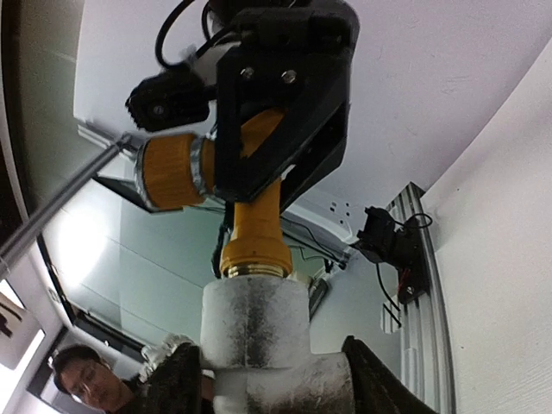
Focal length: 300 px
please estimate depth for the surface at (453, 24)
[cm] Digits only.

41.9

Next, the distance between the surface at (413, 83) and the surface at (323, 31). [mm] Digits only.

502

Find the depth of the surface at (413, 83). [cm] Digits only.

52.0

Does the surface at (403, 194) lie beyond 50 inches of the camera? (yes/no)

no

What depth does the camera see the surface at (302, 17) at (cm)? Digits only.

12.5

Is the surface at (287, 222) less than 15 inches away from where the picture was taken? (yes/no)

no

